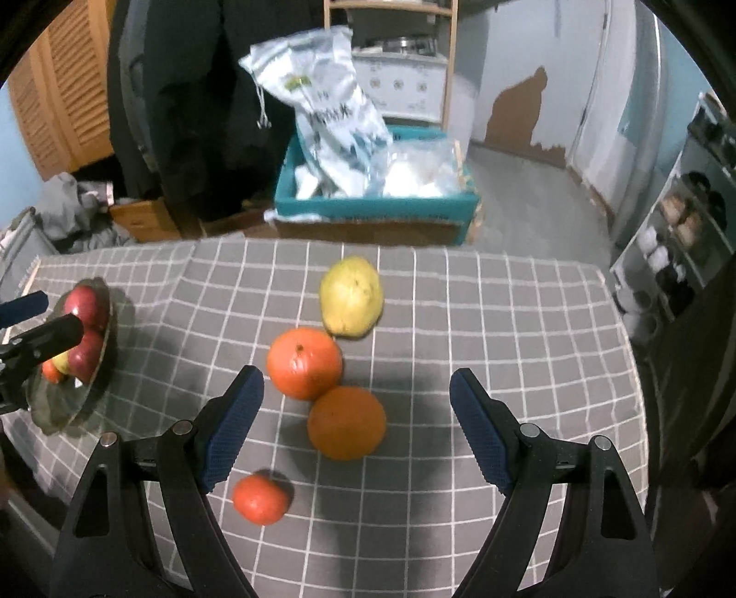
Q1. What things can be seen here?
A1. Fruit, a bowl, checked tablecloth, gripper fingers, teal crate, plastic bags, dark clothes, shoe rack

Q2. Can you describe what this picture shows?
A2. A gripper's dark fingers reach over a table with a grey checked cloth, where several orange fruits and a yellow fruit sit near a bowl of more fruit.

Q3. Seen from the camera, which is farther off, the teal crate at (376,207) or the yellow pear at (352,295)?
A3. the teal crate

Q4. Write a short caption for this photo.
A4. Fruit on a grey checked tablecloth beneath a robot gripper.

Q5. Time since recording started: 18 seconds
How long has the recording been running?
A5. The recording has been running for 18 seconds.

